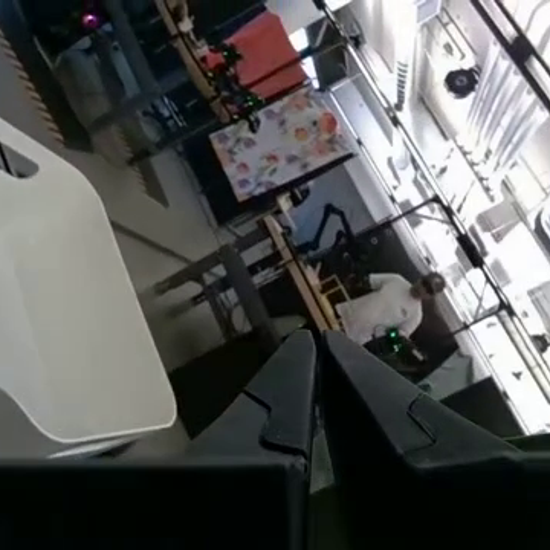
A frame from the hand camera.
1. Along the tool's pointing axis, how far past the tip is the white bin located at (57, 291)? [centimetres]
Roughly 22.3 cm.
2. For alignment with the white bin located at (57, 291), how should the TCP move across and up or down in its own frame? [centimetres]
Left 16.6 cm and down 7.8 cm.
